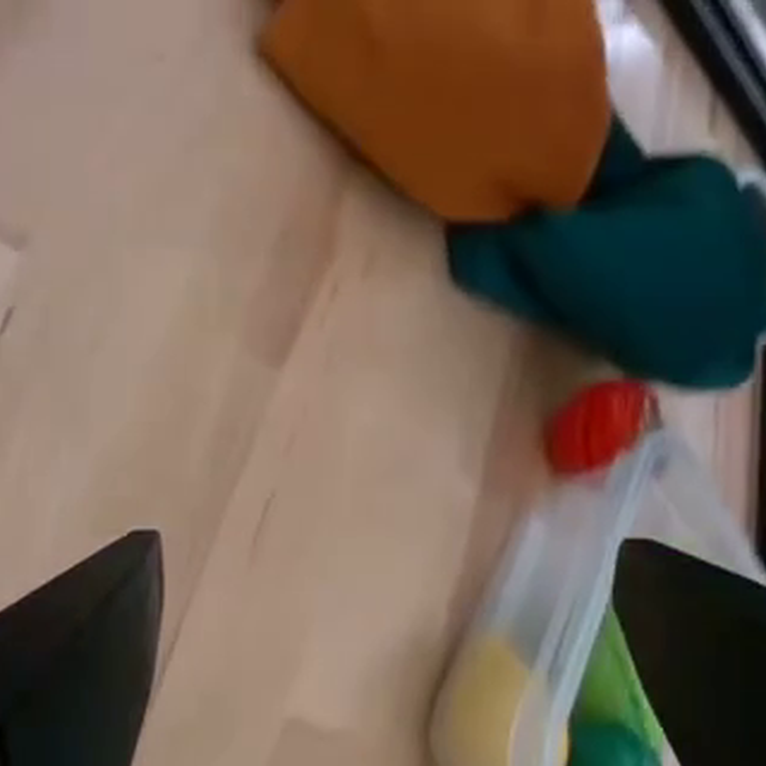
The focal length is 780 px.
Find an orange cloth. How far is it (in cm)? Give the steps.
Pixel: (453, 84)
Edges: (314, 111), (611, 111)
Size in the image = 611 - 314 = 297 px
True size: about 11.4 cm
Depth = focal length * true size / size in the image = 780 * 11.4 / 297 = 29.9 cm
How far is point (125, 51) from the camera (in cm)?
26.2
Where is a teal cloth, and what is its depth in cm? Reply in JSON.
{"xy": [640, 271], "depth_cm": 35.6}
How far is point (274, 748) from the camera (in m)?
0.250
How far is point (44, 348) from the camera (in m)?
0.225
